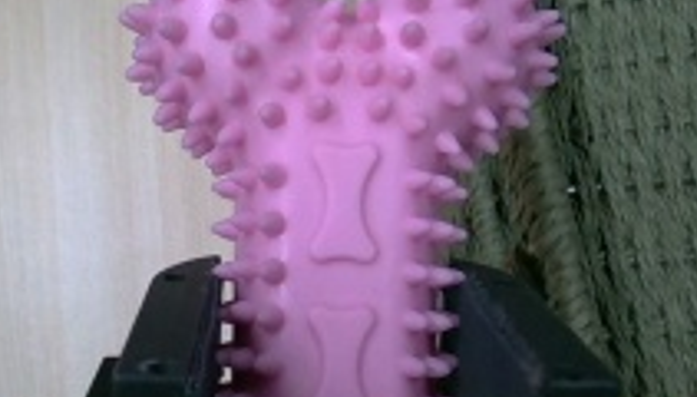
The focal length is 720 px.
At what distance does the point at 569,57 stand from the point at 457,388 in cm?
21.5

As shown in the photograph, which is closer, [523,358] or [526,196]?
[523,358]

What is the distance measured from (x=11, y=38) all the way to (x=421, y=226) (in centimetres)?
26.1

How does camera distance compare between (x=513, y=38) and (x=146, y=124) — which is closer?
(x=513, y=38)

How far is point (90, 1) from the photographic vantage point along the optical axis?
0.954ft

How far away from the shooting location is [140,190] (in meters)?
0.267

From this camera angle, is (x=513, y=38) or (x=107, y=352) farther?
(x=107, y=352)

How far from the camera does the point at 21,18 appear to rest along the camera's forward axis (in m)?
0.288

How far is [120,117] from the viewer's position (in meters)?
0.276

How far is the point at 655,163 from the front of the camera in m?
0.267

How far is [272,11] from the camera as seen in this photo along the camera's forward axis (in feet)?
0.272

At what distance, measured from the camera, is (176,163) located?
10.63 inches

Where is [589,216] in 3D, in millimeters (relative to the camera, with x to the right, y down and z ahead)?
(82, 7, 260)

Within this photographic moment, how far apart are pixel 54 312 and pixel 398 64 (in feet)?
0.695

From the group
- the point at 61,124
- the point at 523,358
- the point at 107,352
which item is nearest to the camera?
the point at 523,358

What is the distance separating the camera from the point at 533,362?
0.236ft

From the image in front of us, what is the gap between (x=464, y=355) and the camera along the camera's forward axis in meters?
0.085

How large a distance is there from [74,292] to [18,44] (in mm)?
108

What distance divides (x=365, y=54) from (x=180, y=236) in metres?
0.192

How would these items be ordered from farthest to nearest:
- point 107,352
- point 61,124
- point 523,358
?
point 61,124 > point 107,352 > point 523,358

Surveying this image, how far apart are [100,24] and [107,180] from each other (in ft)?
0.219

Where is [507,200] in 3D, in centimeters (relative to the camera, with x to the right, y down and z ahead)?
(5.5, 0.1, 26.2)

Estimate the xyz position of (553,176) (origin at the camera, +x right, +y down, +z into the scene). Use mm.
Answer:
(71, -7, 264)
